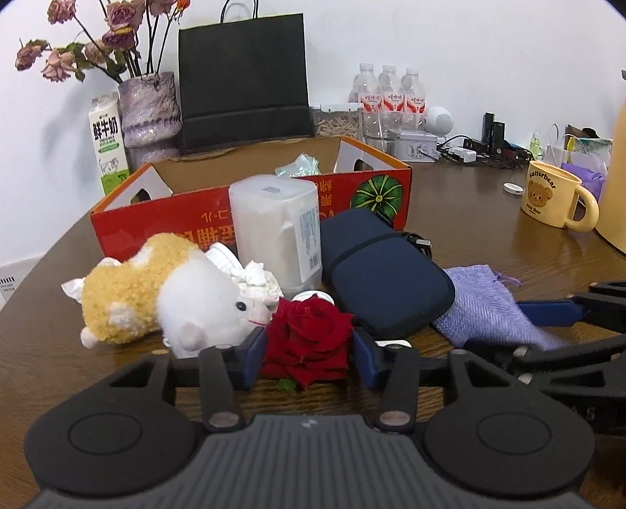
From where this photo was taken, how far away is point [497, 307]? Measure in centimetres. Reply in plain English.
The distance from the camera to point [497, 307] is 16.9 cm.
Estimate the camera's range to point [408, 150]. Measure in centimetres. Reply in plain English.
The range from the camera to point [408, 150] is 58.5 cm.
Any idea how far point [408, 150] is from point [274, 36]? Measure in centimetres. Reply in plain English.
Between point [408, 150] and point [274, 36], the distance is 37.2 cm.
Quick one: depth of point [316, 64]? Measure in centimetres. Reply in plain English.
Point [316, 64] is at a depth of 57.1 cm.
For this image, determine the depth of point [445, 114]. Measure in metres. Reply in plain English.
Along the camera's viewing axis, point [445, 114] is 0.614 m out.
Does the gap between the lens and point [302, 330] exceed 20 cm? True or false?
false
